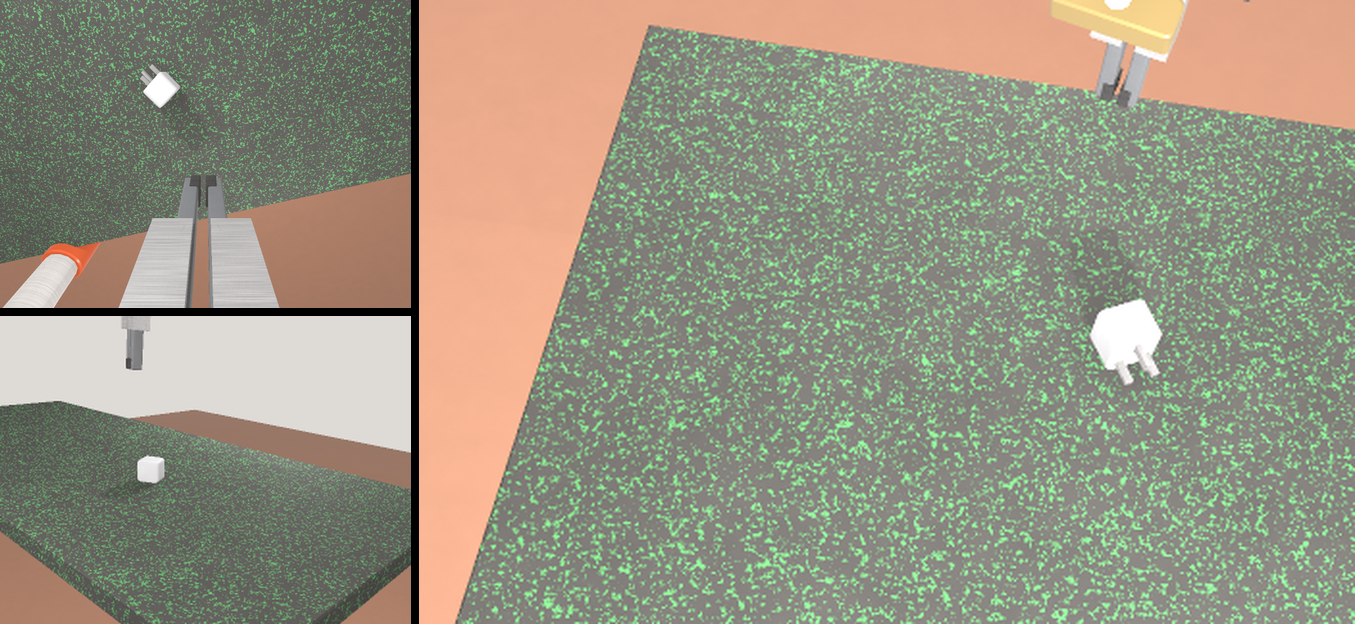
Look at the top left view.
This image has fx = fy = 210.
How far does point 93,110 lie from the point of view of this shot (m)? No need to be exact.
About 0.35 m.
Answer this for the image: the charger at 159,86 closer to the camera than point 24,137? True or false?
True.
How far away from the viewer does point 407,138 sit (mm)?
About 349 mm.
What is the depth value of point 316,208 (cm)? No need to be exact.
About 150 cm.
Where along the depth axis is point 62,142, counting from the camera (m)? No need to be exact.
About 0.37 m.
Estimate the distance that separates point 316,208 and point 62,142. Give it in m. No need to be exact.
About 1.59 m.
